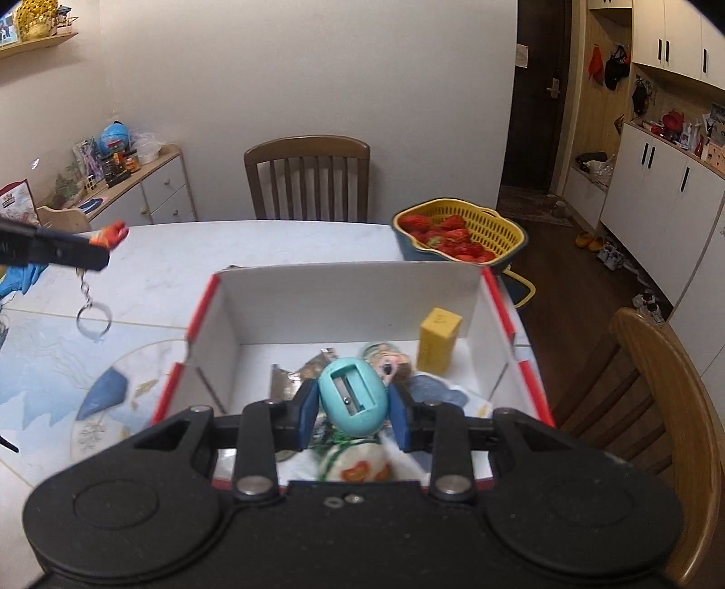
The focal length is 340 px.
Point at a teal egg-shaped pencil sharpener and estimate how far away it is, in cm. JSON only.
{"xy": [354, 396], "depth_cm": 13.7}
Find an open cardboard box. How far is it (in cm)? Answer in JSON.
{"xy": [350, 289], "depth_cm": 34.8}
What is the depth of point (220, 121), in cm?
108.5
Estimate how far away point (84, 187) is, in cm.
86.4
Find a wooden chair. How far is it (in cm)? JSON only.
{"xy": [308, 176], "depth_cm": 120.0}
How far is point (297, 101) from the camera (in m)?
1.04
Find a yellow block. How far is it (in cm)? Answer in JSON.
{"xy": [437, 340], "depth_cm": 31.3}
